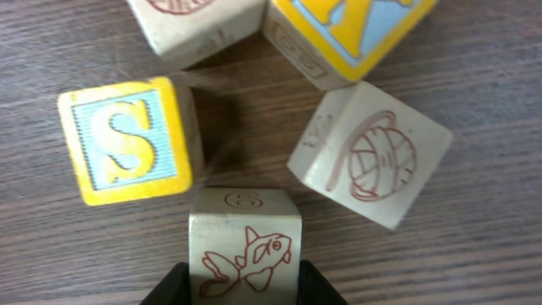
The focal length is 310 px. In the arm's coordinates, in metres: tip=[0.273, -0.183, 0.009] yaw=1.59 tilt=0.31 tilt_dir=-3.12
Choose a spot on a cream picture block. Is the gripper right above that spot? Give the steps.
Cream picture block: pixel (245, 221)
Where the gripper would land: (241, 279)
Offset right in the picture ~ 0.000 m
Offset up in the picture ~ 0.021 m
Picture right, in the arm's axes = (cos(yaw), sin(yaw)) = (cos(1.59), sin(1.59)) = (-0.019, 1.000)
Picture up, in the arm's axes = (-sin(yaw), cos(yaw)) = (-1.000, -0.019)
Move = offset right * picture right + offset up * picture up = 0.000 * (-0.019, 1.000) + 0.021 * (-1.000, -0.019) = (-0.021, 0.000) m
Target = tip + move = (0.273, -0.183) + (-0.021, 0.000) = (0.252, -0.183) m
Length of the move = sqrt((-0.021)**2 + 0.000**2) = 0.021 m
Lined up (within 0.02 m)? 0.021 >= 0.02, so no
